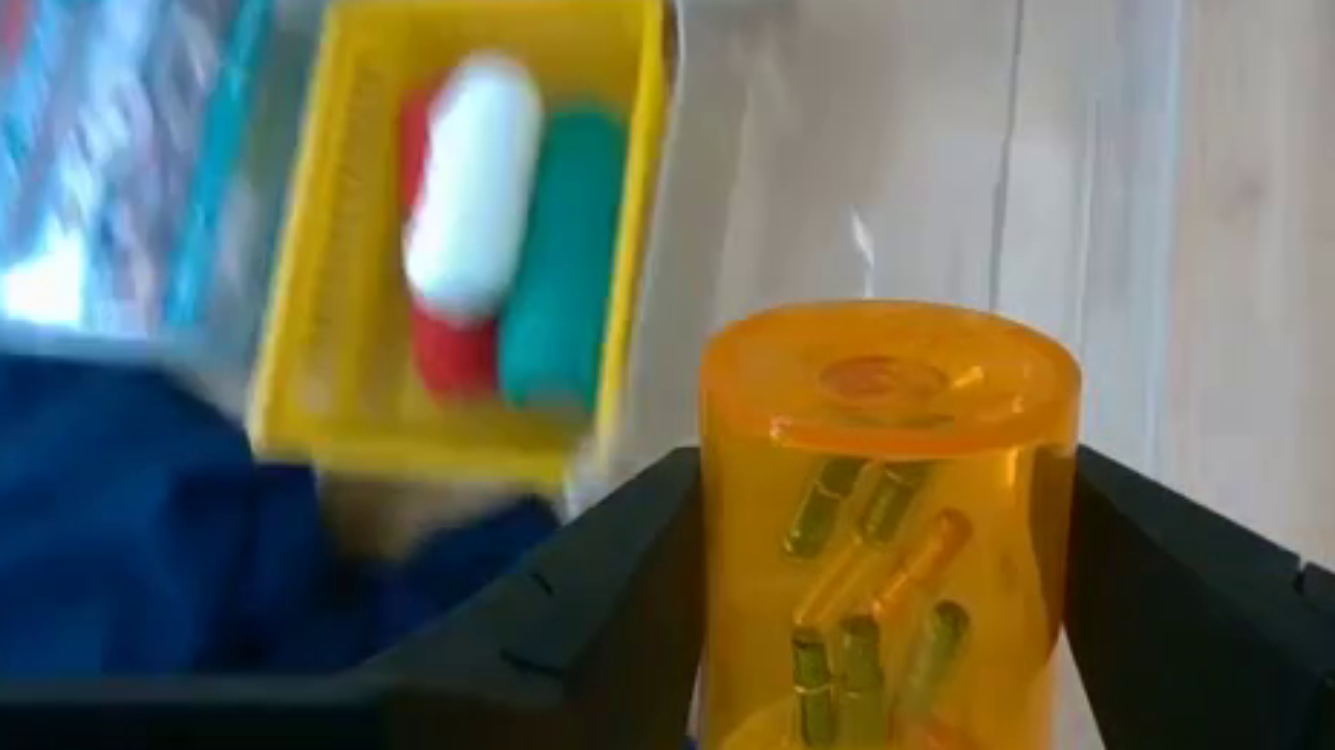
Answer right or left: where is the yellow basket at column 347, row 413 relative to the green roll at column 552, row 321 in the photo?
left
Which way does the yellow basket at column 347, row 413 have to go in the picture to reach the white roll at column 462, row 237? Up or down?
up
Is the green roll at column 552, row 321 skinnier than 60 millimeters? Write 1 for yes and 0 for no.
1
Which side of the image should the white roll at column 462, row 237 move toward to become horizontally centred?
right
